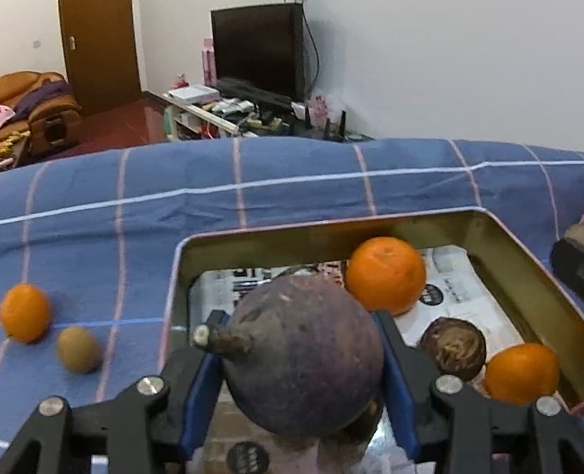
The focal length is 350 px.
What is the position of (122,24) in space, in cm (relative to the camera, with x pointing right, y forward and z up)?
(-204.4, 323.8, 253.0)

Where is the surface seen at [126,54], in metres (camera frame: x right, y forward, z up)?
(-2.033, 3.471, 2.208)

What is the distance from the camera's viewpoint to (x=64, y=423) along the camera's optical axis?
0.054 metres

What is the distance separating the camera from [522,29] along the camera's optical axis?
698mm

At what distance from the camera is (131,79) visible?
145.48 inches

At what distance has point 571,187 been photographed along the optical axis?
0.254 meters

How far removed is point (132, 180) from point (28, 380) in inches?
6.34

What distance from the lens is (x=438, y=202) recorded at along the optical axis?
244mm

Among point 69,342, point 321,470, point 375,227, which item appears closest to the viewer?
point 321,470

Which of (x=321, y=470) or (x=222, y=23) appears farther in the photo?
(x=222, y=23)

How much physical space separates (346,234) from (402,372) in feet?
0.457

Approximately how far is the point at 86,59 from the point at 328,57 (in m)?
3.385

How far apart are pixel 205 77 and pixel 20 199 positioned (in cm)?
221.1

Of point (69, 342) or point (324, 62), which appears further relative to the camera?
point (324, 62)

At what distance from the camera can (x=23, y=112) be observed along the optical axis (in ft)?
7.766

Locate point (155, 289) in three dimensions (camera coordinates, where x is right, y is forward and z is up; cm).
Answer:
(-9.1, 21.8, -3.5)

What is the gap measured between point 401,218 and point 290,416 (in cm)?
16.0

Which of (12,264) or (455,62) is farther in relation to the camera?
(455,62)

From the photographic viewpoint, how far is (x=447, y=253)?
0.235m

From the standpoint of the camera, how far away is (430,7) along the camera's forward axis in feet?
2.981

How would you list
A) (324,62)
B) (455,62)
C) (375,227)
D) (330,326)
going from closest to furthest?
(330,326) < (375,227) < (455,62) < (324,62)

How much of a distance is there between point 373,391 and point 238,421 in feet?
0.304

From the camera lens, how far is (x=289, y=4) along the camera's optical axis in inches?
48.23
